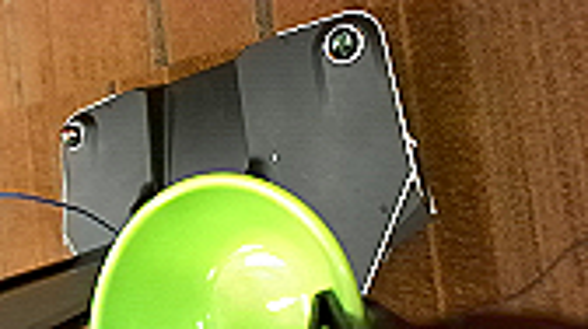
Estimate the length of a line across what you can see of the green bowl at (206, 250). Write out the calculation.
Actual span ≈ 10.1 cm
Edges: (110, 250), (341, 250)
Span in the image = 341 - 110 = 231 px
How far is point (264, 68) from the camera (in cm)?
48.9
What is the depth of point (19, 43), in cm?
108.7
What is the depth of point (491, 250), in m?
0.628
